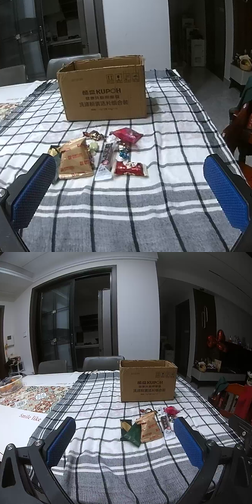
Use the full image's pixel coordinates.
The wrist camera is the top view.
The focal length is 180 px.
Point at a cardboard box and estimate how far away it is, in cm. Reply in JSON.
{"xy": [104, 93], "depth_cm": 46.8}
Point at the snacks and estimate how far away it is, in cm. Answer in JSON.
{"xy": [106, 158], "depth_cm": 33.9}
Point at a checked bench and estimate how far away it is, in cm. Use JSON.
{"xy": [127, 206], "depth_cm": 25.0}
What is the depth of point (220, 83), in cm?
268.6
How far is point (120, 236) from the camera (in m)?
0.20
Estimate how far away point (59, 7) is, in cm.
334.3
